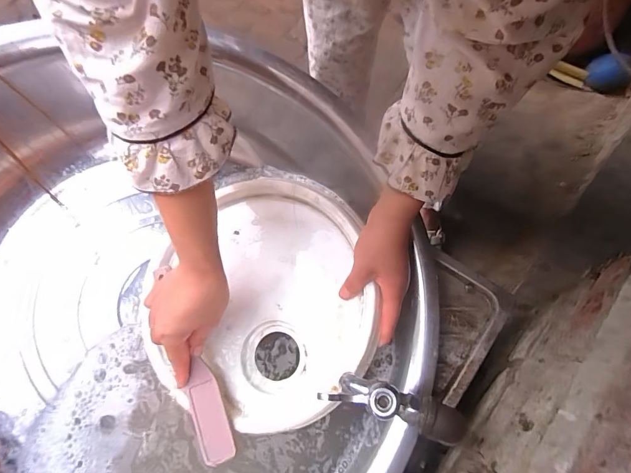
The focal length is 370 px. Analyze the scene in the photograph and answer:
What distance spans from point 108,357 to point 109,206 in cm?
19.4

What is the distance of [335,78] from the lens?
0.709 m

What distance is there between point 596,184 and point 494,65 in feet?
2.973

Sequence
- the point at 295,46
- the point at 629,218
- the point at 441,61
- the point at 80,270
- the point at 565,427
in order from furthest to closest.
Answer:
the point at 295,46, the point at 629,218, the point at 80,270, the point at 441,61, the point at 565,427

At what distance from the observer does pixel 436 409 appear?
1.040 feet

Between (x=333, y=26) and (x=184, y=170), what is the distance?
440mm

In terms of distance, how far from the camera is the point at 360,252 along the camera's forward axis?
1.327ft

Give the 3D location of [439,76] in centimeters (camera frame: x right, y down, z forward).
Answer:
(10.9, -13.9, 31.6)

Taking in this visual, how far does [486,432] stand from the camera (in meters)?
0.378

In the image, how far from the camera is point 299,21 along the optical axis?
1546mm

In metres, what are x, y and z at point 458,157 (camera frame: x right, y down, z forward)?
(0.139, -0.077, 0.349)

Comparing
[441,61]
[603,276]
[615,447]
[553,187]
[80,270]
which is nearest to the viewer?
[615,447]

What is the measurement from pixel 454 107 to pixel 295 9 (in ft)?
4.845

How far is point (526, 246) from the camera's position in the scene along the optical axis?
928mm

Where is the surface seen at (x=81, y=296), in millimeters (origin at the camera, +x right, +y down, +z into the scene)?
(-294, 76, 500)

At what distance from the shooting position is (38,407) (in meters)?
0.464

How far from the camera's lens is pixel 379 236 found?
0.389 metres

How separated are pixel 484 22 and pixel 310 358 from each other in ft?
1.246

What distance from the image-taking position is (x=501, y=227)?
1016 mm

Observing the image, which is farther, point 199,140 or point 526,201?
point 526,201

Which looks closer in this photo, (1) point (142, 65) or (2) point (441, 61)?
(1) point (142, 65)

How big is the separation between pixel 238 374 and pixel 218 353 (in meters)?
0.036

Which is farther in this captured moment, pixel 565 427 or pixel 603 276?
pixel 603 276
